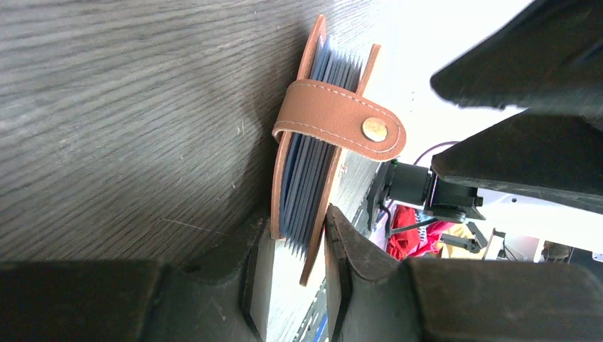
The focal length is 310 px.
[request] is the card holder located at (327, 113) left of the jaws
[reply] no
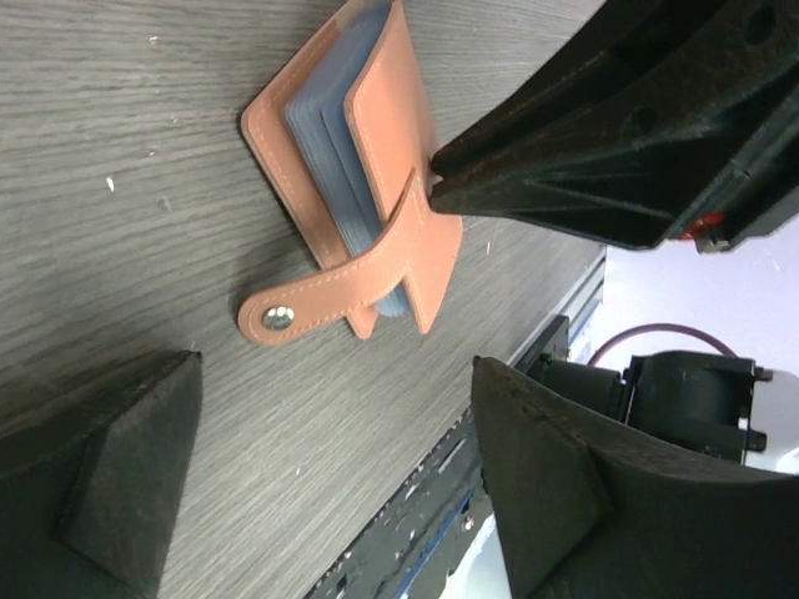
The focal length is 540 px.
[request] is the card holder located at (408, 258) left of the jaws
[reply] no
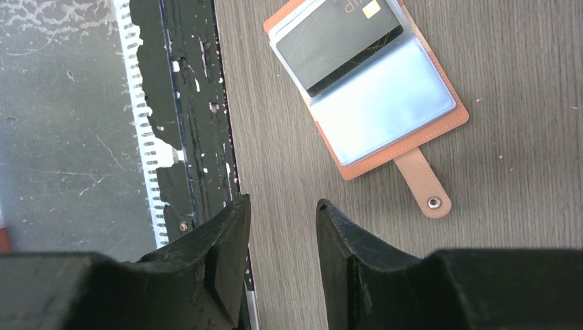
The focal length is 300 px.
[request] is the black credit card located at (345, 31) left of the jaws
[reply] no
